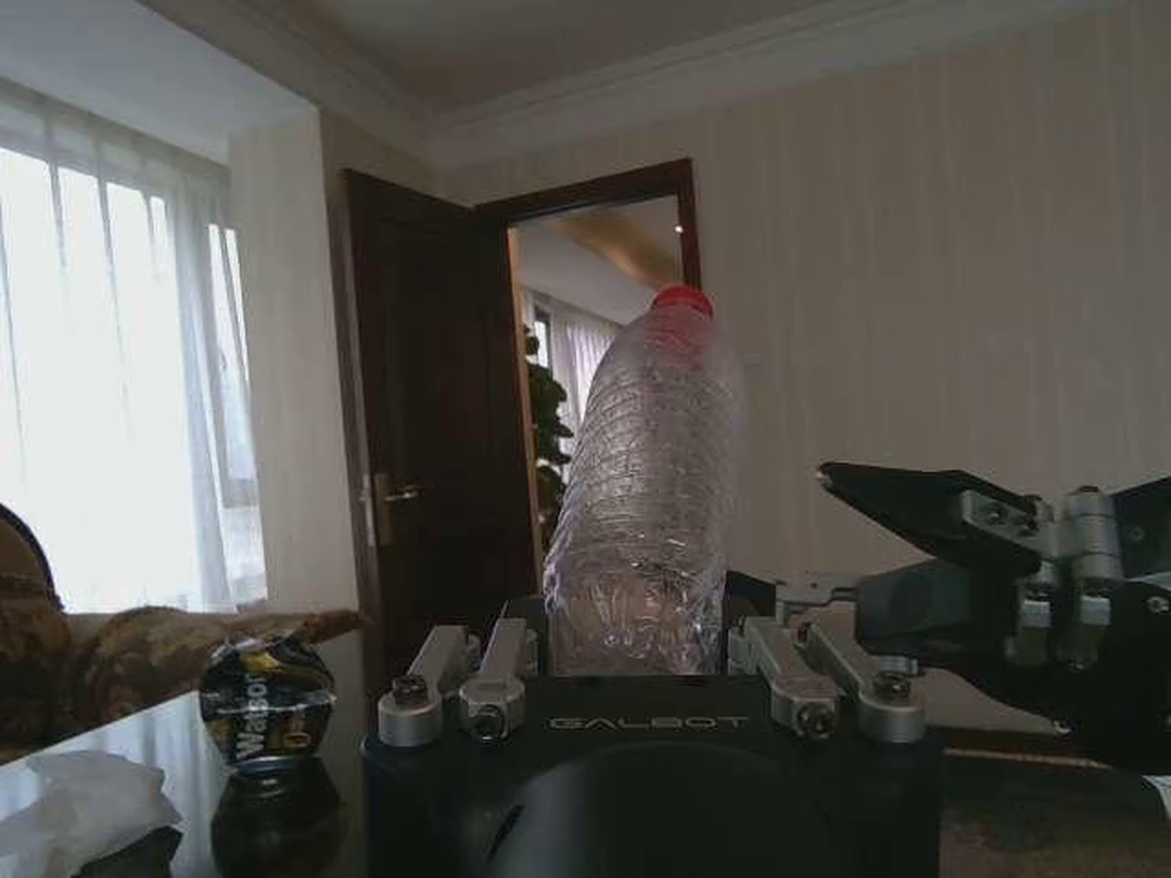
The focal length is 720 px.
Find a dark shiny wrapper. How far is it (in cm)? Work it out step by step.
Pixel: (266, 690)
Edge pixels: (200, 704), (332, 704)
Apparent size = 332 − 200 = 132 px
Physical size ≈ 9.8 cm
Depth = focal length × physical size / apparent size = 720 × 9.8 / 132 = 53.5 cm
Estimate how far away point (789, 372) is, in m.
2.57
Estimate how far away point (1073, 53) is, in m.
2.20
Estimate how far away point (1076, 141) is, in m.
2.21
